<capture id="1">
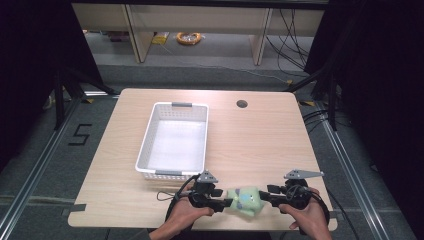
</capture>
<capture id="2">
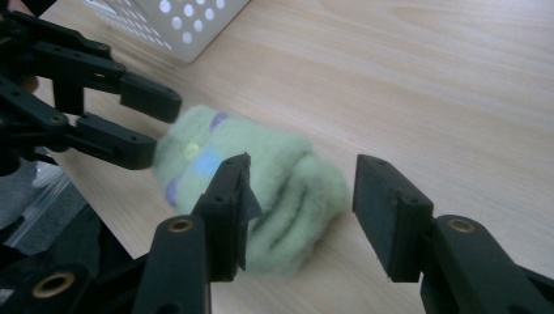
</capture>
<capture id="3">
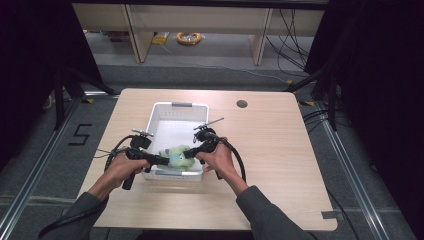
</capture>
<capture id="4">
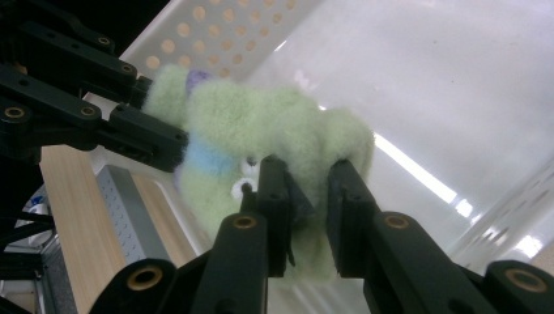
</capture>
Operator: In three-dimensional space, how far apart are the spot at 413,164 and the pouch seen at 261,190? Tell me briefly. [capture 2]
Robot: About 8.8 cm.
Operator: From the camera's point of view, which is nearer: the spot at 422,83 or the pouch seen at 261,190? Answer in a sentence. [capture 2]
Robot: The pouch seen at 261,190 is closer.
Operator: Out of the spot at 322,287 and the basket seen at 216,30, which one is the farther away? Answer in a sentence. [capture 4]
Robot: The basket seen at 216,30 sits farther back.
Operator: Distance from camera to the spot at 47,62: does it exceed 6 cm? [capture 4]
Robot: yes
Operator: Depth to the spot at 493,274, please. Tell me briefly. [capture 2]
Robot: About 5.3 cm from the camera.
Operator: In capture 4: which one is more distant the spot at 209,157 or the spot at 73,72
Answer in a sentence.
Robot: I'd go with the spot at 73,72.
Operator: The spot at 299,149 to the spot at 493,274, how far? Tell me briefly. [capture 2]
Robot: Roughly 9.6 cm in a straight line.
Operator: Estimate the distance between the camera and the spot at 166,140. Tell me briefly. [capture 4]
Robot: Roughly 10.8 cm from the viewpoint.
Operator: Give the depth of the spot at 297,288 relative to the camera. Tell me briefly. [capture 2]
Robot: 14.8 cm from the camera.
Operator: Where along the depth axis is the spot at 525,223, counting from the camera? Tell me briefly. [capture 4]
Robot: Roughly 7.1 cm from the viewpoint.
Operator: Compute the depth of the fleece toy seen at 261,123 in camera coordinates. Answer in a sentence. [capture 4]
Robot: It's roughly 9.6 cm from the lens.
